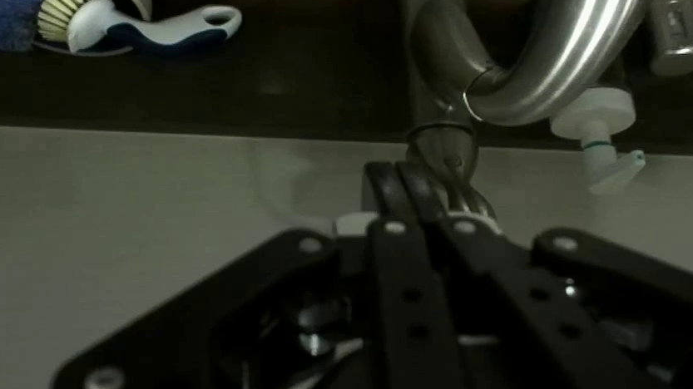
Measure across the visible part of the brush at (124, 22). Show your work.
Real size ≈ 13.6 cm
Edges: (42, 3), (214, 44)
Apparent size = sqrt((214 - 42)^2 + (44 - 3)^2) = 177 px
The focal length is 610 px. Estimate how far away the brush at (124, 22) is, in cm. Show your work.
Depth = focal length * real size / apparent size = 610 * 13.6 / 177 = 46.9 cm
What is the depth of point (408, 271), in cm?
10.6
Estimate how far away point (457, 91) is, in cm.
37.5
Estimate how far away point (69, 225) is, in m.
0.522
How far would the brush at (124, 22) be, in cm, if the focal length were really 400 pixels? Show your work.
Depth = focal length * real size / apparent size = 400 * 13.6 / 177 = 30.7 cm
